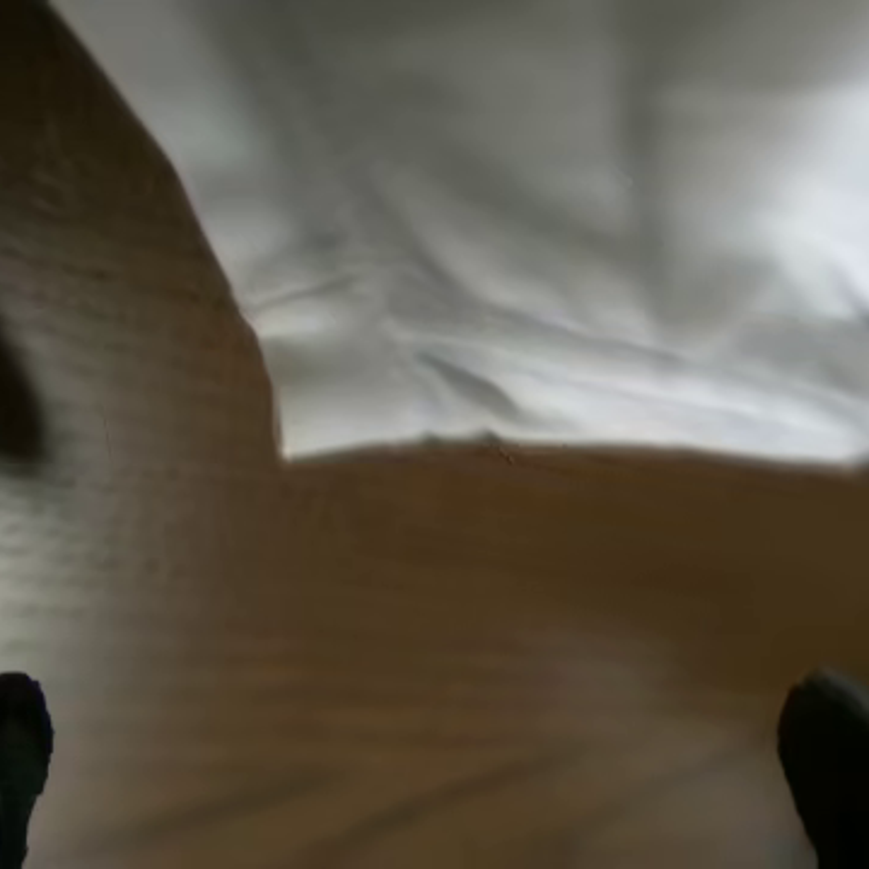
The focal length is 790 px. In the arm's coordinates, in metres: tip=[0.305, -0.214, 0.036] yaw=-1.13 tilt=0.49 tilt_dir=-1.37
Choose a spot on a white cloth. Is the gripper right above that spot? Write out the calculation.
White cloth: at (754, 228)
Where the gripper would land: (282, 501)
Gap right in the image: about 0.093 m
Gap up in the image: about 0.036 m
Image right, in the arm's axes = (cos(yaw), sin(yaw)) = (cos(-1.13), sin(-1.13)) = (0.427, -0.904)
Image up, in the arm's axes = (-sin(yaw), cos(yaw)) = (0.904, 0.427)
Move = gap right * image right + gap up * image up = 0.093 * (0.427, -0.904) + 0.036 * (0.904, 0.427) = (0.072, -0.069) m
Target = tip + move = (0.305, -0.214) + (0.072, -0.069) = (0.377, -0.283) m
Distance to move = sqrt(0.072^2 + (-0.069)^2) = 0.100 m
Lined up (within 0.02 m)? 0.100 >= 0.02, so no
